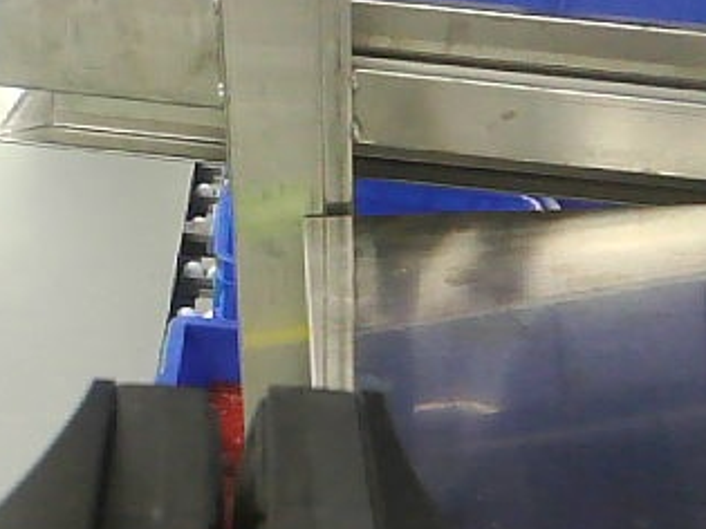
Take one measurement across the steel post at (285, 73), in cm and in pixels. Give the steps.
Real span ≈ 6.0 cm
Opposite edges: (224, 75), (347, 72)
Apparent span = sqrt((347 - 224)^2 + (75 - 72)^2) = 123 px
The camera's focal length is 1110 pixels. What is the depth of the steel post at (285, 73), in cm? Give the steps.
Depth = focal length * real span / apparent span = 1110 * 6.0 / 123 = 54.1 cm
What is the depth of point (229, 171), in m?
0.56
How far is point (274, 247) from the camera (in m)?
0.58
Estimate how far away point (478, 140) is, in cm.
56.6
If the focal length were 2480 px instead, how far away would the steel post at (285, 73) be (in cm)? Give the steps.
Depth = focal length * real span / apparent span = 2480 * 6.0 / 123 = 121.0 cm
